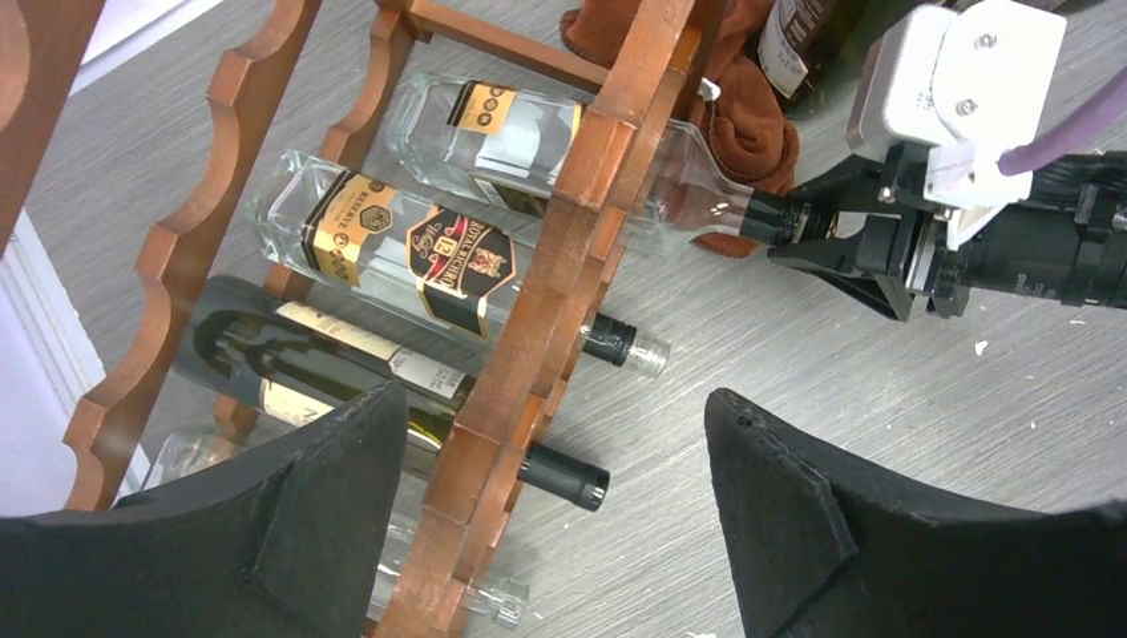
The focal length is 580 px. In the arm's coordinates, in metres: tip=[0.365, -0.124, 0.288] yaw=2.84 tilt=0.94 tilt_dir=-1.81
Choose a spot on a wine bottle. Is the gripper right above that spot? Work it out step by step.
Wine bottle: at (267, 351)
Going straight down, the gripper lands at: (593, 372)
Error right in the image ≈ -0.198 m
Error up in the image ≈ 0.014 m
Image right, in the arm's axes = (cos(yaw), sin(yaw)) = (cos(2.84), sin(2.84)) = (-0.955, 0.297)
Image up, in the arm's axes = (-sin(yaw), cos(yaw)) = (-0.297, -0.955)
Move = error right × image right + error up × image up = -0.198 × (-0.955, 0.297) + 0.014 × (-0.297, -0.955) = (0.185, -0.072) m
Target = tip + move = (0.365, -0.124) + (0.185, -0.072) = (0.550, -0.196) m
Distance to move = √(0.185² + (-0.072)²) = 0.199 m
Lined up (within 0.02 m)? 0.199 ≥ 0.02, so no
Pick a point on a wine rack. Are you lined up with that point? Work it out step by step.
Wine rack: at (643, 92)
Going straight down, the gripper lands at: (593, 372)
Error right in the image ≈ 0.025 m
Error up in the image ≈ 0.091 m
Image right, in the arm's axes = (cos(yaw), sin(yaw)) = (cos(2.84), sin(2.84)) = (-0.955, 0.297)
Image up, in the arm's axes = (-sin(yaw), cos(yaw)) = (-0.297, -0.955)
Move = error right × image right + error up × image up = 0.025 × (-0.955, 0.297) + 0.091 × (-0.297, -0.955) = (-0.051, -0.079) m
Target = tip + move = (0.365, -0.124) + (-0.051, -0.079) = (0.314, -0.203) m
Distance to move = √((-0.051)² + (-0.079)²) = 0.094 m
Lined up (within 0.02 m)? 0.094 ≥ 0.02, so no
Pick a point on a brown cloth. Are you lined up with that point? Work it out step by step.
Brown cloth: at (748, 133)
Going straight down, the gripper lands at: (593, 372)
Error right in the image ≈ 0.103 m
Error up in the image ≈ 0.156 m
Image right, in the arm's axes = (cos(yaw), sin(yaw)) = (cos(2.84), sin(2.84)) = (-0.955, 0.297)
Image up, in the arm's axes = (-sin(yaw), cos(yaw)) = (-0.297, -0.955)
Move = error right × image right + error up × image up = 0.103 × (-0.955, 0.297) + 0.156 × (-0.297, -0.955) = (-0.145, -0.118) m
Target = tip + move = (0.365, -0.124) + (-0.145, -0.118) = (0.220, -0.242) m
Distance to move = √((-0.145)² + (-0.118)²) = 0.187 m
Lined up (within 0.02 m)? 0.187 ≥ 0.02, so no
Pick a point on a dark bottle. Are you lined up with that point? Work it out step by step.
Dark bottle: at (808, 49)
Going straight down, the gripper lands at: (593, 372)
Error right in the image ≈ 0.125 m
Error up in the image ≈ 0.183 m
Image right, in the arm's axes = (cos(yaw), sin(yaw)) = (cos(2.84), sin(2.84)) = (-0.955, 0.297)
Image up, in the arm's axes = (-sin(yaw), cos(yaw)) = (-0.297, -0.955)
Move = error right × image right + error up × image up = 0.125 × (-0.955, 0.297) + 0.183 × (-0.297, -0.955) = (-0.174, -0.138) m
Target = tip + move = (0.365, -0.124) + (-0.174, -0.138) = (0.191, -0.262) m
Distance to move = √((-0.174)² + (-0.138)²) = 0.222 m
Lined up (within 0.02 m)? 0.222 ≥ 0.02, so no
